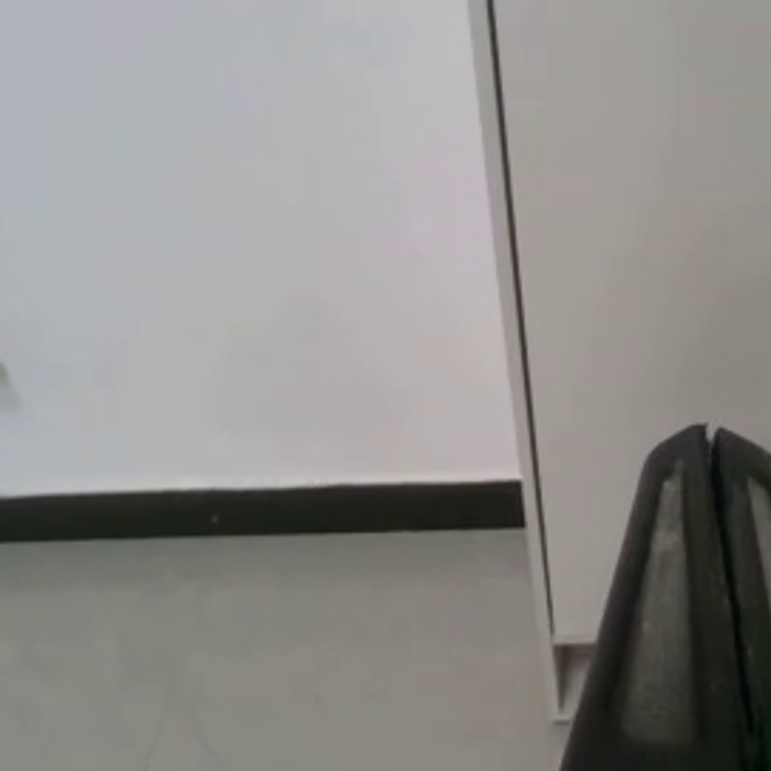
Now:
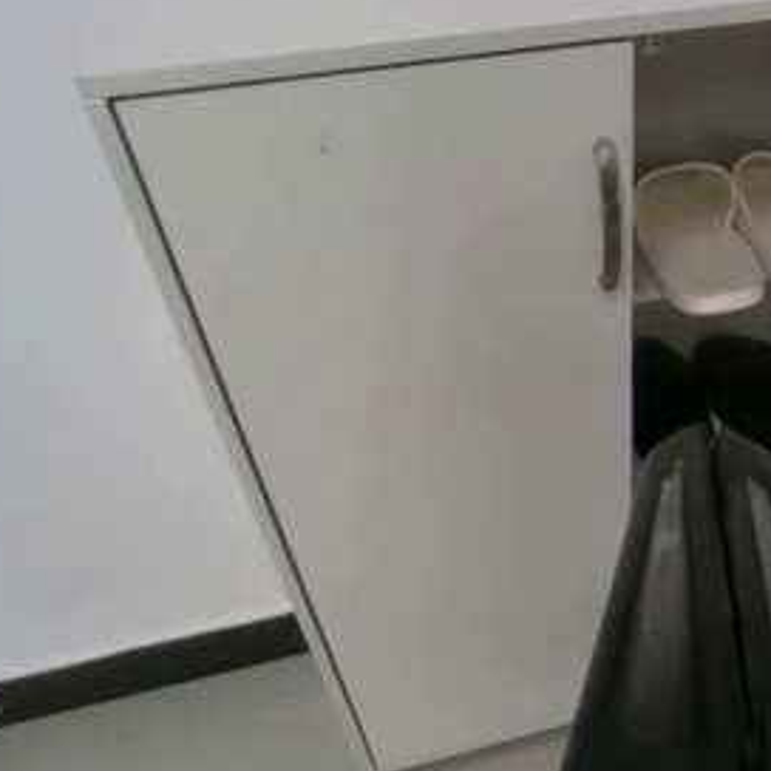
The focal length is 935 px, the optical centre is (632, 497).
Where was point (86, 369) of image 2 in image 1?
[359, 178]
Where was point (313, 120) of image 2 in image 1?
out of view
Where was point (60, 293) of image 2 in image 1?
[353, 90]
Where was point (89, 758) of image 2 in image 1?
[282, 582]
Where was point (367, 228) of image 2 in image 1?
out of view
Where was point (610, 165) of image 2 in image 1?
out of view
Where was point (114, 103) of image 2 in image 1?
out of view
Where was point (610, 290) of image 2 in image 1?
out of view
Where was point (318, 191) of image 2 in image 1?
out of view
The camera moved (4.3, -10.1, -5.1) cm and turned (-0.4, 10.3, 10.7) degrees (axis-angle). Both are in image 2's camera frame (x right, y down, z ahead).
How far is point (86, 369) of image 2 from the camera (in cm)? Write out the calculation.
Same point in image 1: (359, 178)
Lens distortion: small
Without the rotation = (359, 178) rotated by (0.4, -10.3, -10.7) degrees = (102, 222)
Shift in y = 222 − 369 = -147 px
Pixels from centre = 222 − 497 = -275 px
Depth = (focal length × move down − pixels from centre × move ahead) / shift = (935 × (-10.1) − (-275) × (-5.1)) / (-147) = (-9443.5 − 1402.5) / (-147) = -10846 / (-147) = 73.8 cm
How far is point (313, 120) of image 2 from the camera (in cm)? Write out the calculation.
Same point in image 1: out of view, so can't triangulate
Estimated depth ≈ 40.1 cm
